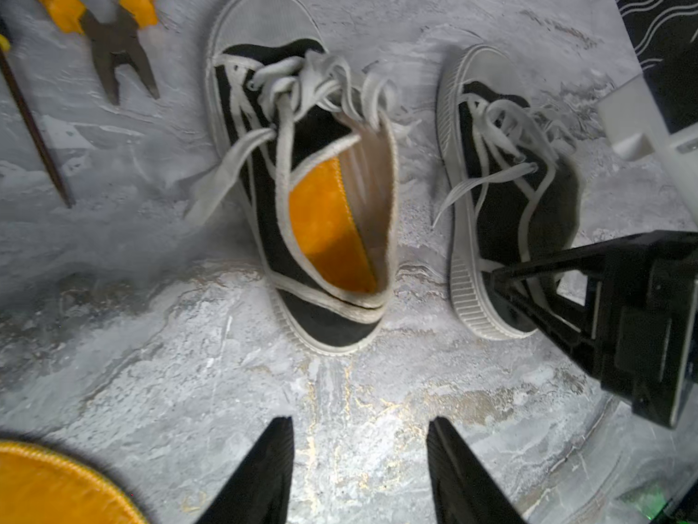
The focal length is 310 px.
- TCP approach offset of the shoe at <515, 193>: 0.194 metres
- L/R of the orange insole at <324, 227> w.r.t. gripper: left
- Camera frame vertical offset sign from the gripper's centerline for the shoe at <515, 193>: up
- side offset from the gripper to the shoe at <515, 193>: right 0.129 metres
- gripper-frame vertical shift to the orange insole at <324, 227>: up 0.015 metres
